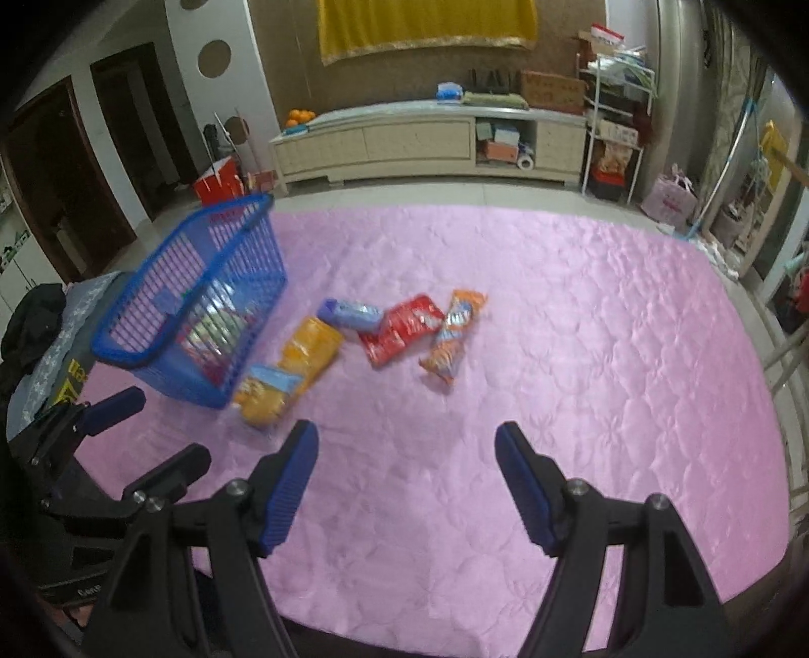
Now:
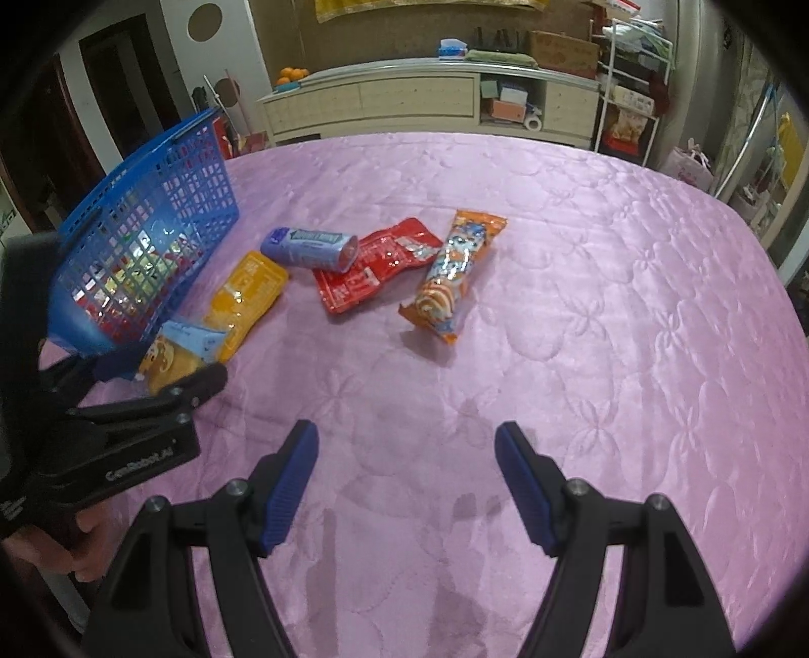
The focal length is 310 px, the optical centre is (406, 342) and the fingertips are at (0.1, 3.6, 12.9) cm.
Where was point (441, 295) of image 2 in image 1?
[444, 353]
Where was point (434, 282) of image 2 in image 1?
[439, 345]
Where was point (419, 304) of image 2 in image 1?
[431, 360]
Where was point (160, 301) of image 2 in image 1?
[238, 349]
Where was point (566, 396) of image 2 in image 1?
[521, 413]
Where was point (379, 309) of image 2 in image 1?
[406, 360]
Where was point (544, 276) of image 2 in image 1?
[513, 333]
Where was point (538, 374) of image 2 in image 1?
[505, 400]
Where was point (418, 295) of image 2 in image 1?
[430, 353]
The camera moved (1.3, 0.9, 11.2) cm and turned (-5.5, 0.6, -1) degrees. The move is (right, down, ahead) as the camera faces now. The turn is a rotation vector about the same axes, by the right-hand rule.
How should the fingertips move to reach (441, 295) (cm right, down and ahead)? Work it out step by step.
In image 1: (444, 353)
Lens distortion: small
Corrected for the turn = (444, 353) rotated by (5.5, -0.6, 1) degrees = (441, 324)
Parallax in y = 324 - 295 = 29 px
Pixels from centre = 324 - 342 = -18 px
Depth = (focal length * move down - pixels from centre * move ahead) / parallax = (310 * 0.9 - (-18) * 11.2) / 29 = (279 - (-201.6)) / 29 = 480.6 / 29 = 16.6 cm
Right of the camera = (x - centre x) * depth / focal length = (441 - 406) * 16.6 / 310 = 1.9 cm
Down from the camera = (y - centre y) * depth / focal length = (295 - 342) * 16.6 / 310 = -2.5 cm
Offset = (right, down, depth) - fingertips = (1.9, -2.5, 16.6) - (0.1, 3.6, 12.9) = (1.8, -6.1, 3.7) cm
Between the fingers? no
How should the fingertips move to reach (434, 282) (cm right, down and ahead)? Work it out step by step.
In image 1: (439, 345)
Lens distortion: small
Corrected for the turn = (439, 345) rotated by (5.5, -0.6, 1) degrees = (436, 316)
Parallax in y = 316 - 282 = 34 px
Pixels from centre = 316 - 342 = -26 px
Depth = (focal length * move down - pixels from centre * move ahead) / parallax = (310 * 0.9 - (-26) * 11.2) / 34 = (279 - (-291.2)) / 34 = 570.2 / 34 = 16.8 cm
Right of the camera = (x - centre x) * depth / focal length = (434 - 406) * 16.8 / 310 = 1.5 cm
Down from the camera = (y - centre y) * depth / focal length = (282 - 342) * 16.8 / 310 = -3.3 cm
Offset = (right, down, depth) - fingertips = (1.5, -3.3, 16.8) - (0.1, 3.6, 12.9) = (1.4, -6.9, 3.9) cm
Between the fingers? no
